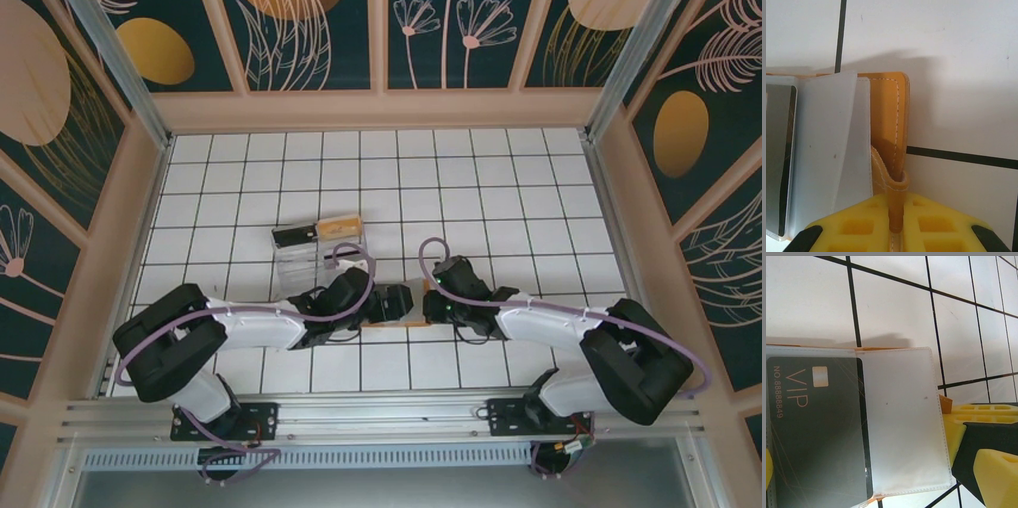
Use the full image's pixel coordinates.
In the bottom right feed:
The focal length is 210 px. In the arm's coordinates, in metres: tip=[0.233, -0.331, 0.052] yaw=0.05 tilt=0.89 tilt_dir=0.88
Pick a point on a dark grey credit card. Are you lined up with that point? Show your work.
Dark grey credit card: at (813, 429)
Spot straight below the gripper: (842, 450)
Gap right in the image ≈ -0.017 m
Gap up in the image ≈ 0.012 m
Image right, in the arm's axes = (cos(yaw), sin(yaw)) = (cos(0.05), sin(0.05)) = (0.999, 0.050)
Image up, in the arm's axes = (-sin(yaw), cos(yaw)) = (-0.050, 0.999)
Move = gap right × image right + gap up × image up = -0.017 × (0.999, 0.050) + 0.012 × (-0.050, 0.999) = (-0.018, 0.011) m
Goal = tip + move = (0.233, -0.331) + (-0.018, 0.011) = (0.215, -0.320) m
Distance to move = √((-0.018)² + 0.011²) = 0.021 m
Lined up (within 0.02 m)? 0.021 ≥ 0.02, so no
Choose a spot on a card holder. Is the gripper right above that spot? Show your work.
Card holder: at (900, 413)
Spot straight below the gripper: (842, 450)
Gap right in the image ≈ 0.037 m
Gap up in the image ≈ 0.020 m
Image right, in the arm's axes = (cos(yaw), sin(yaw)) = (cos(0.05), sin(0.05)) = (0.999, 0.050)
Image up, in the arm's axes = (-sin(yaw), cos(yaw)) = (-0.050, 0.999)
Move = gap right × image right + gap up × image up = 0.037 × (0.999, 0.050) + 0.020 × (-0.050, 0.999) = (0.036, 0.022) m
Goal = tip + move = (0.233, -0.331) + (0.036, 0.022) = (0.269, -0.309) m
Distance to move = √(0.036² + 0.022²) = 0.042 m
Lined up (within 0.02 m)? 0.042 ≥ 0.02, so no
